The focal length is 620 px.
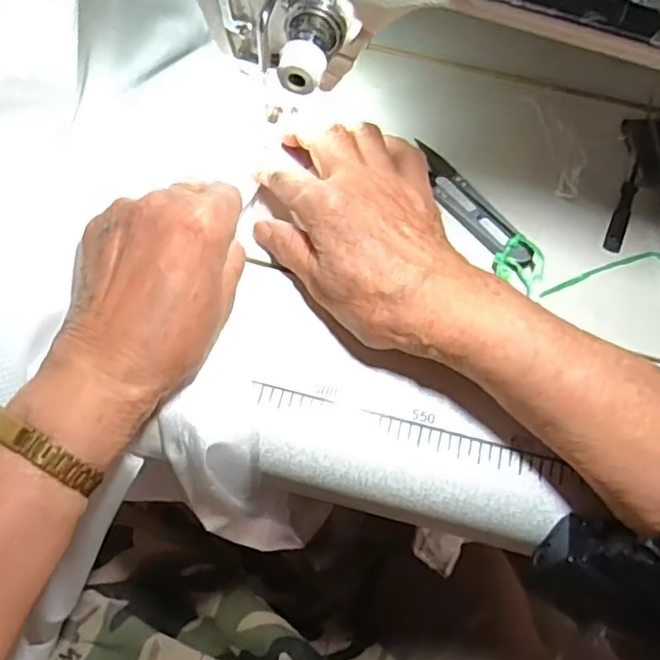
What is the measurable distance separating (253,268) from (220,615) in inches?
10.53

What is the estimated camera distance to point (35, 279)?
11.93 inches

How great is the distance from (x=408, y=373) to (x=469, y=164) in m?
0.144

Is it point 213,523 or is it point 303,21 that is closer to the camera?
point 303,21

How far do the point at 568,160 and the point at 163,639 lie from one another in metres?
0.412

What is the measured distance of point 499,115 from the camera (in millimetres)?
394

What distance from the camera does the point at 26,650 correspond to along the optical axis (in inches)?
15.39

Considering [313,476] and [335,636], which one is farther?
[335,636]

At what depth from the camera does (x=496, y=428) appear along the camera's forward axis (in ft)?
1.008

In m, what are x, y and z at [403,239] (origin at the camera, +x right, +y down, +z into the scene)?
(0.035, -0.042, 0.293)

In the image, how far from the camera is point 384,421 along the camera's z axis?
305 millimetres

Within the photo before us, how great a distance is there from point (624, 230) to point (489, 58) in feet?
0.493

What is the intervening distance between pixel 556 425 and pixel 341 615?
1.281 feet

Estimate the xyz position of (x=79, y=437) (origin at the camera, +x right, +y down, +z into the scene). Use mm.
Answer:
(-102, 44, 248)

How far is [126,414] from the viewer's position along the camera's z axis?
0.860 ft

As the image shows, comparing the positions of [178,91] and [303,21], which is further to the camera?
[178,91]

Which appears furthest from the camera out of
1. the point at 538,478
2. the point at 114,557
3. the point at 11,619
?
the point at 114,557

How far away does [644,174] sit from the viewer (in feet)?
1.220

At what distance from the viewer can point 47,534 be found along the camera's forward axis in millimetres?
240

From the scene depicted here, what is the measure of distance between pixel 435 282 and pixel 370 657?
35.1cm

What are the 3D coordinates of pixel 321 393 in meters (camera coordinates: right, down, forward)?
(-0.004, 0.032, 0.308)

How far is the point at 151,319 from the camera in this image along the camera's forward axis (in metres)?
0.261

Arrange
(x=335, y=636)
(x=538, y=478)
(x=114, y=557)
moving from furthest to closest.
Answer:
(x=335, y=636) → (x=114, y=557) → (x=538, y=478)
